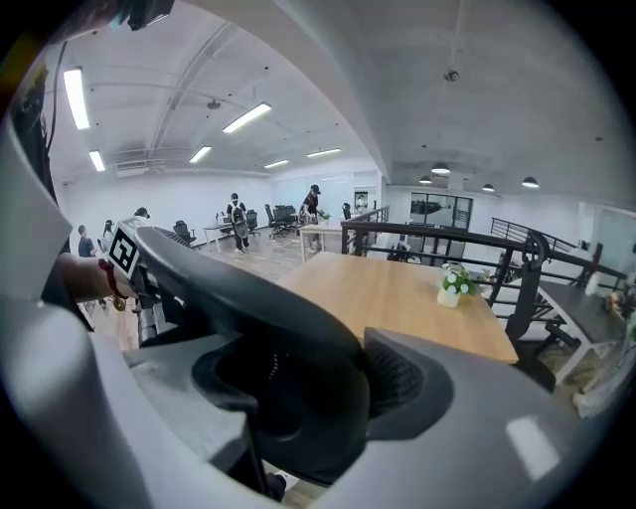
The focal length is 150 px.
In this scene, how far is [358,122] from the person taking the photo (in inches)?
47.96
